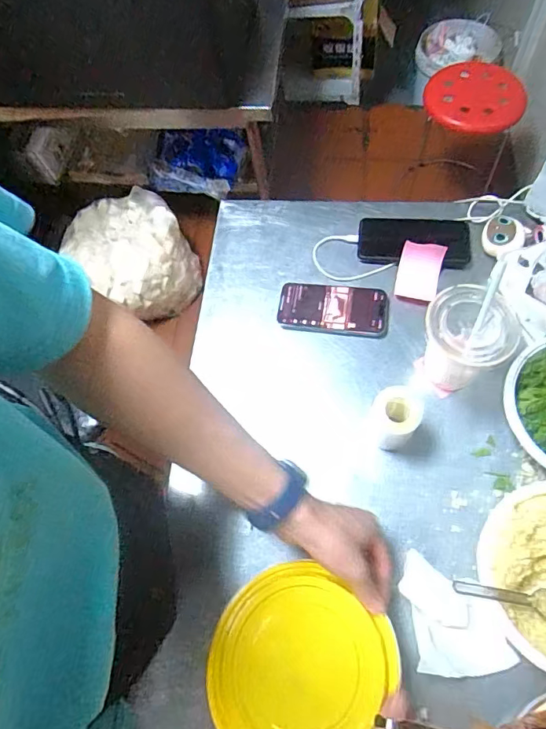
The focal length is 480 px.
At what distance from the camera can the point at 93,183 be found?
162.3 cm

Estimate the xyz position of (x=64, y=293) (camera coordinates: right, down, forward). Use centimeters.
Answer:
(-12.9, -4.5, 30.3)

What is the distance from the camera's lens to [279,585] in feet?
1.55

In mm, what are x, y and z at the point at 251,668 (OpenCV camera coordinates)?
(-19, 270, 446)

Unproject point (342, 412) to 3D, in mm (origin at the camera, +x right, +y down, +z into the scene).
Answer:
(87, 59, 599)

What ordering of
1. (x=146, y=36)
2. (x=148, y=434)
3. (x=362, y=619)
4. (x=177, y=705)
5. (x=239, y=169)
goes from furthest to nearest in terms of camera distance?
(x=239, y=169)
(x=146, y=36)
(x=177, y=705)
(x=362, y=619)
(x=148, y=434)

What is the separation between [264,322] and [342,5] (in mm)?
1677

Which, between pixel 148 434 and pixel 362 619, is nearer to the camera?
pixel 148 434

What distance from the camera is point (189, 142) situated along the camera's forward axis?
145.9cm

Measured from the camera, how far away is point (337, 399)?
0.61 metres

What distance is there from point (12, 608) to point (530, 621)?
1.524ft

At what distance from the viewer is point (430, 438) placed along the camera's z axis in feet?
1.88

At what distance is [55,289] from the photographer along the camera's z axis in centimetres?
29.8

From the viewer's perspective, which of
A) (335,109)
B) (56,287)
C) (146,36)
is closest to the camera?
(56,287)

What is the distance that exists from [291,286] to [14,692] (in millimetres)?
508

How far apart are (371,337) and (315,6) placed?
68.88 inches

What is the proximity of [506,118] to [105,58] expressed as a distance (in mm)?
1064

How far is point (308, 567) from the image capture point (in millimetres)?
479

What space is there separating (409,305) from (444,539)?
0.958 feet

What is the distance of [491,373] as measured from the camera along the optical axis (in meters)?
0.58

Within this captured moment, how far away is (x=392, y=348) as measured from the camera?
61.9cm

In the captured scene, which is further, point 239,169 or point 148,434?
point 239,169

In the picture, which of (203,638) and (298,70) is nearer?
(203,638)
